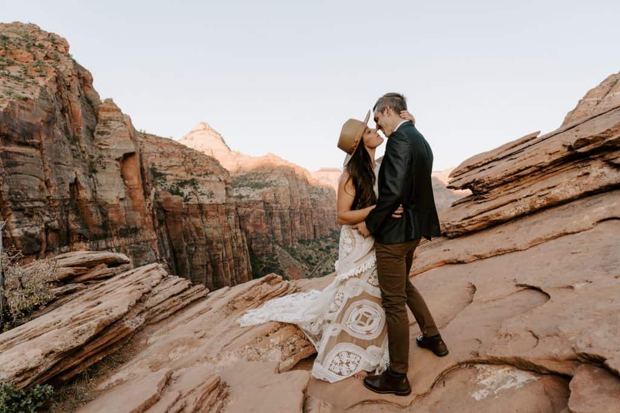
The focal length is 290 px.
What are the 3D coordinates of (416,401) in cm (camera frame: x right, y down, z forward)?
(83, 151, 224)

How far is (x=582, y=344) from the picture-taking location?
1.78 meters

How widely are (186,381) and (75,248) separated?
1644 cm

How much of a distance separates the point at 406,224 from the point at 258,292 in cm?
399

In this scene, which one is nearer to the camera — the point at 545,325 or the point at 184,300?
the point at 545,325

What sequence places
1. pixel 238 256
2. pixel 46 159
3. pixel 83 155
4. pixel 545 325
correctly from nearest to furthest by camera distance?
pixel 545 325, pixel 46 159, pixel 83 155, pixel 238 256

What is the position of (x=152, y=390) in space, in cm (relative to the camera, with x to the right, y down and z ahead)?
(-132, 155, 242)

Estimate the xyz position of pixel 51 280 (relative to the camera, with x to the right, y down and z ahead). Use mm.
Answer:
(-4501, 1295, 5008)

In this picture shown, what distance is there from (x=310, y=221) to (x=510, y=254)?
221 feet

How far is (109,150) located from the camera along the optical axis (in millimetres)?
19234

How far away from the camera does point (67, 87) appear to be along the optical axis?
16734 mm

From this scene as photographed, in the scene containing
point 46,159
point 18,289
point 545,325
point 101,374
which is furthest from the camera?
point 46,159

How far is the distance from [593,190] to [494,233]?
1.49m

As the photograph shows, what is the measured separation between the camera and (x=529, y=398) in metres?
1.82

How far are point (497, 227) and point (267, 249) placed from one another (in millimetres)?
44856

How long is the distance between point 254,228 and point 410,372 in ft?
158

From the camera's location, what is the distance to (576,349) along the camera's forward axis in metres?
1.78

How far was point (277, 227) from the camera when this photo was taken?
2247 inches

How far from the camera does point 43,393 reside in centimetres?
257

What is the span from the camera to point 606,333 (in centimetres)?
176

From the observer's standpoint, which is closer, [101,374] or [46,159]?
[101,374]

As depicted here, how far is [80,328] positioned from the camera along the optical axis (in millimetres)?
3078

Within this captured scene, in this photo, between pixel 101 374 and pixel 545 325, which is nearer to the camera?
pixel 545 325
